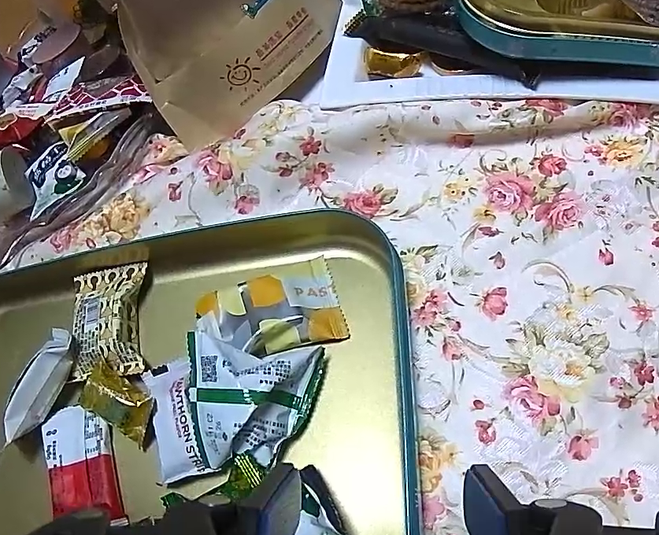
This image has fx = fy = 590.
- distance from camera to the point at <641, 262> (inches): 10.6
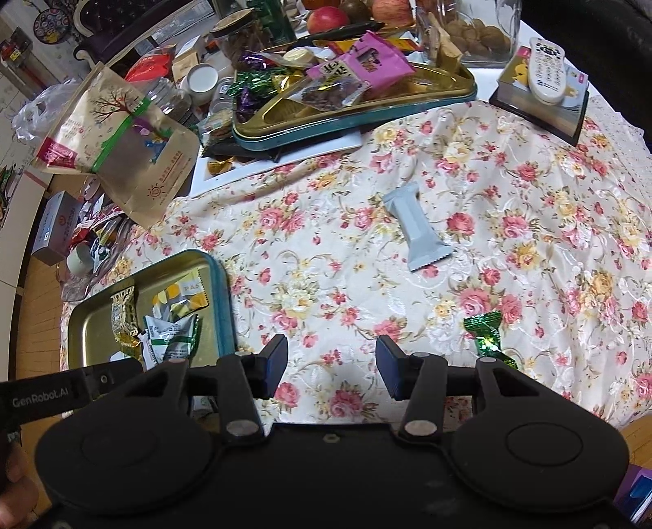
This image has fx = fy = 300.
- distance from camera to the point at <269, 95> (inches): 12.2
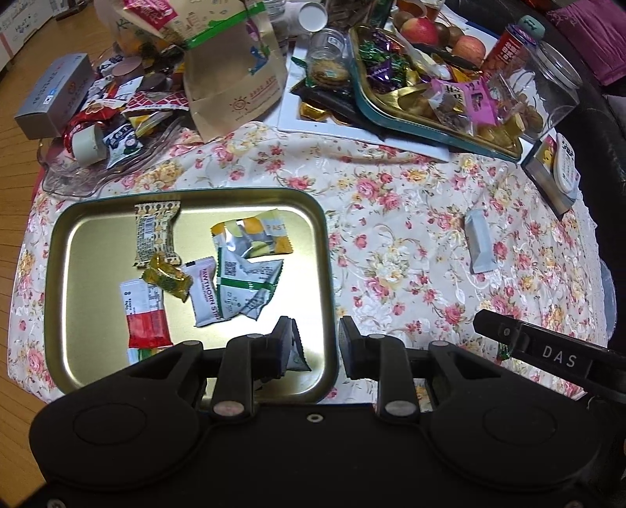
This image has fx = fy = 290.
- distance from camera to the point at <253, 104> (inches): 12.1
